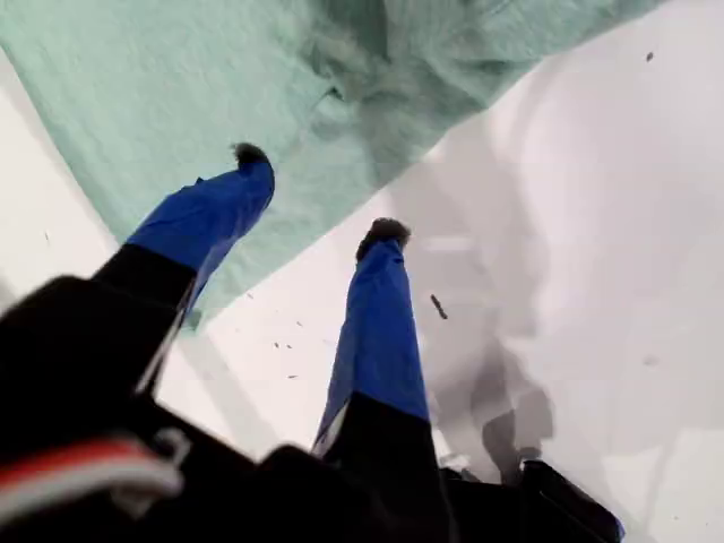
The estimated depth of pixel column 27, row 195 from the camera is 36.7 centimetres.
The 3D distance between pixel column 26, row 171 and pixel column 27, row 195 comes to 1.9 centimetres.
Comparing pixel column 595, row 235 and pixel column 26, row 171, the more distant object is pixel column 26, row 171.
